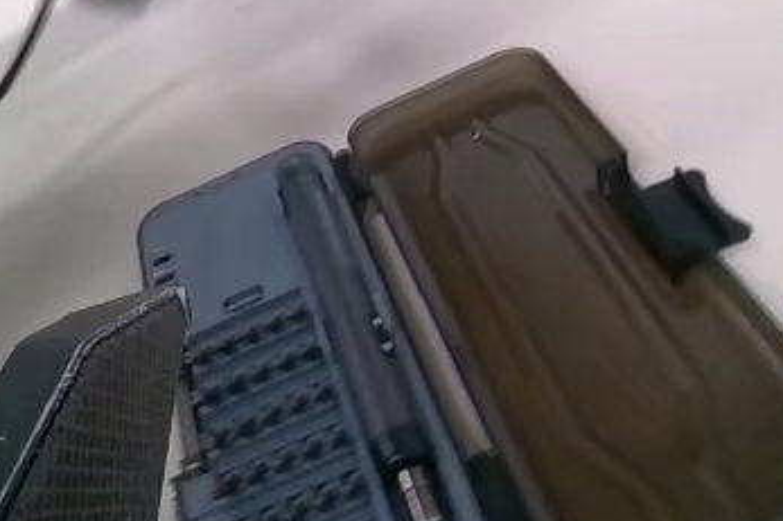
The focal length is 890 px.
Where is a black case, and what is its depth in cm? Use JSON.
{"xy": [653, 440], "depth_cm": 22.1}
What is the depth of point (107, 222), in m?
0.371
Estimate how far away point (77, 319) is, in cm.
8.5
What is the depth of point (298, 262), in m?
0.299
